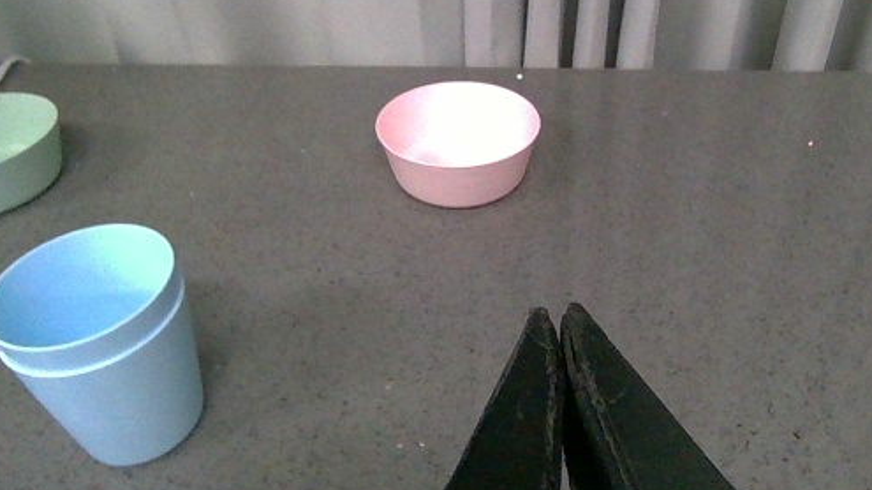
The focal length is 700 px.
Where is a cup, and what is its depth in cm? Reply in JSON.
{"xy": [85, 316], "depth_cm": 33.0}
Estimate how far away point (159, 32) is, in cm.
68.3
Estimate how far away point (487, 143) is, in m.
0.553
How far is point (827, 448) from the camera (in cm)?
33.7
